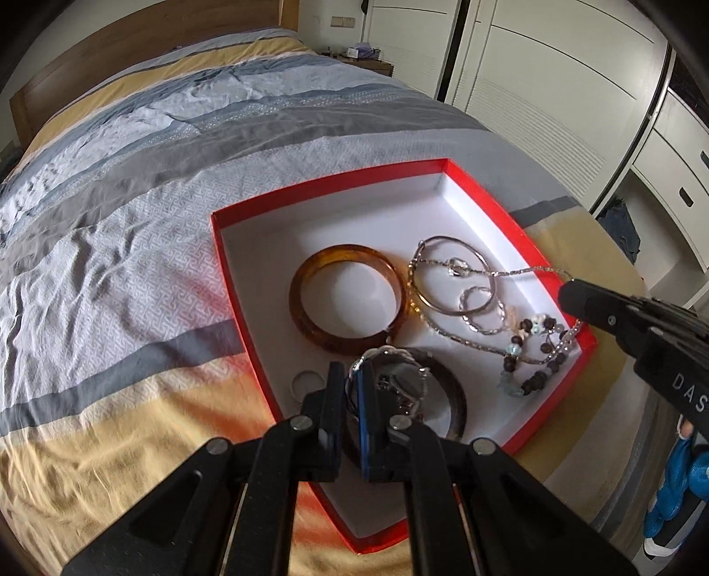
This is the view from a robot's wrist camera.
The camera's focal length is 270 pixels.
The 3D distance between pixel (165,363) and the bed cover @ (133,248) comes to 119 mm.
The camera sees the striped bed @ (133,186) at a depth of 220 mm.
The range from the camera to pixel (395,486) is 117 mm.
